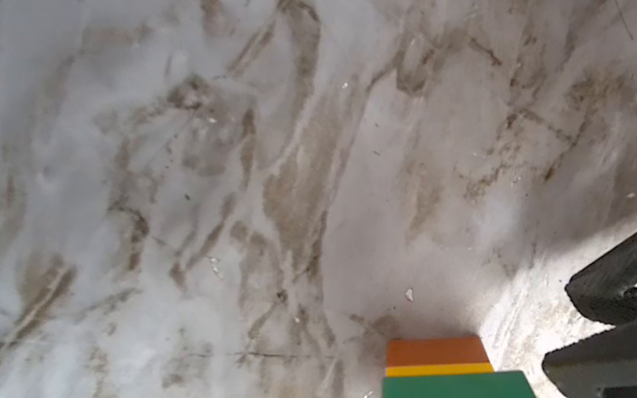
[INFO] the surface at x=535, y=88 range from camera: 0.154 m.
[INFO] Euclidean the surface at x=396, y=205–the surface at x=344, y=129: 0.025 m.
[INFO] depth to the surface at x=384, y=84: 0.160 m.
[INFO] camera range to the surface at x=396, y=205: 0.164 m.
